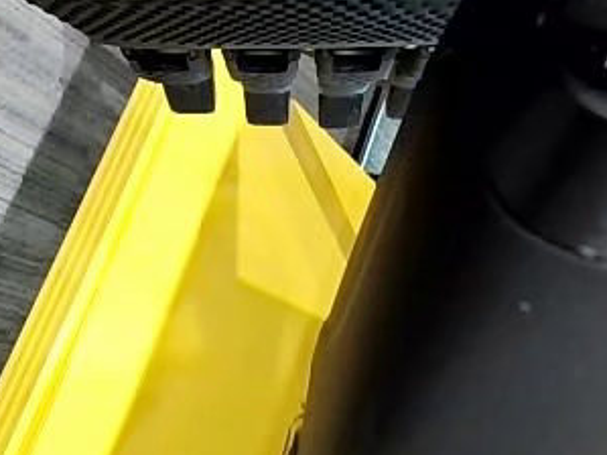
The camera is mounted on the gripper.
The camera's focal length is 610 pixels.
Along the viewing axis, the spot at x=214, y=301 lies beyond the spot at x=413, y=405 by 50.5 cm.
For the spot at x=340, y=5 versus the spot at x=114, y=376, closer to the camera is the spot at x=340, y=5.
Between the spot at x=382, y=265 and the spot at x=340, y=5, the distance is 3.4 cm.
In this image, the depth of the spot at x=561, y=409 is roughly 6.0 cm.
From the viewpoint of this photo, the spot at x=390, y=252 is 6.2 cm away.
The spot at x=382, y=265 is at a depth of 6.4 cm.
